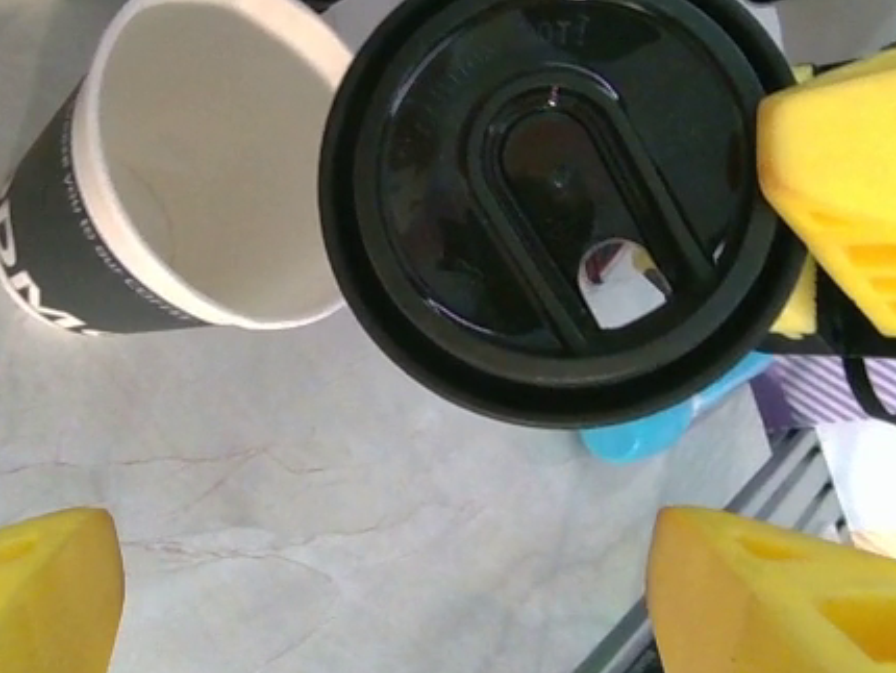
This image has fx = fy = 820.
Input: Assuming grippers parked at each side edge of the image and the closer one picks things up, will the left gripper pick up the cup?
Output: yes
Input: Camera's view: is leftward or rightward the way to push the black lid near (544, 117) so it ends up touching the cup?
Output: leftward
